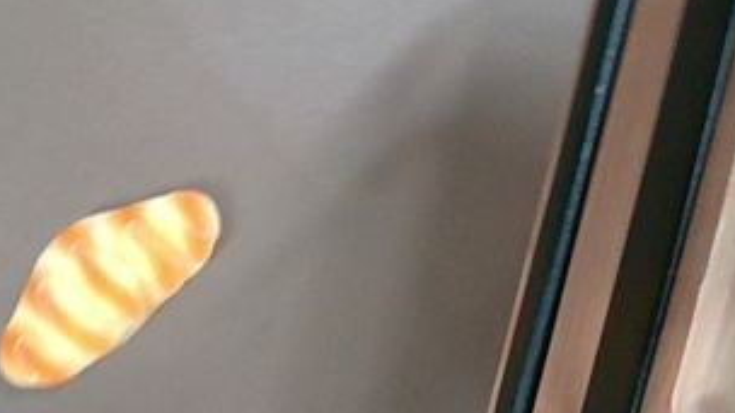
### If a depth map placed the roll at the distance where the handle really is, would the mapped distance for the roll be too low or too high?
too low

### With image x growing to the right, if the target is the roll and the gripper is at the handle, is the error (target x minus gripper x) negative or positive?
negative

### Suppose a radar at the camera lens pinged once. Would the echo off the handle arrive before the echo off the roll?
yes

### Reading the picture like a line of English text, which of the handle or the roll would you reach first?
the roll

